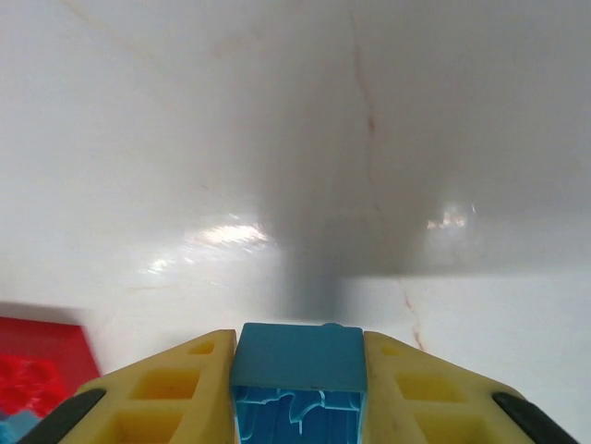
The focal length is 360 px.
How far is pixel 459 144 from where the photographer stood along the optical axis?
91mm

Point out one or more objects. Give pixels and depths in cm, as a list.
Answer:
- glossy blue lego [297,393]: 8.4 cm

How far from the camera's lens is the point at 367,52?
8.5 cm

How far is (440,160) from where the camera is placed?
9.3 centimetres

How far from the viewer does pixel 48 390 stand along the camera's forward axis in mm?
141

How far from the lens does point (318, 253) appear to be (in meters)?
0.113

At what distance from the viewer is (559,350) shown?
113mm

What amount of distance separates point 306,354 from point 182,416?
35mm

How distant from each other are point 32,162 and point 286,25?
3.63 inches

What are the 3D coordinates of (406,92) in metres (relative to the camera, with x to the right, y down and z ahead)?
(0.027, -0.031, 0.088)

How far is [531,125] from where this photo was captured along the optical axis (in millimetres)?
86

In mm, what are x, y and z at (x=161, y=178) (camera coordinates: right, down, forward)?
(-40, -13, 111)

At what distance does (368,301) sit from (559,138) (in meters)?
0.068

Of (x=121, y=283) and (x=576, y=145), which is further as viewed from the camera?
(x=121, y=283)

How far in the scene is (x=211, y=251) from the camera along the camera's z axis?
0.120m

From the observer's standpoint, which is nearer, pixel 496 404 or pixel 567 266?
pixel 496 404

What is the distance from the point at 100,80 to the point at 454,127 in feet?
0.313
